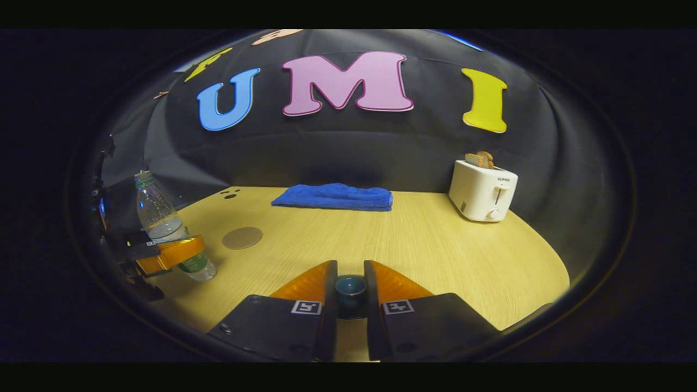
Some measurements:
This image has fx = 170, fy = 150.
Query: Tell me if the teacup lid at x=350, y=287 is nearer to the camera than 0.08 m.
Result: no
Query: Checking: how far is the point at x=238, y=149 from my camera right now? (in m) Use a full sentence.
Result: The z-distance from the camera to the point at x=238, y=149 is 0.480 m.
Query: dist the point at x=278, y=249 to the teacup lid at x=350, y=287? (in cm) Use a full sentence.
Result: A string stretched from the point at x=278, y=249 to the teacup lid at x=350, y=287 would measure 22.5 cm.
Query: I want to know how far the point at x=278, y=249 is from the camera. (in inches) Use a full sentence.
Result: The distance from the camera to the point at x=278, y=249 is 11.1 in.
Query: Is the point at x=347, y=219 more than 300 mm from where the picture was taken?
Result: yes
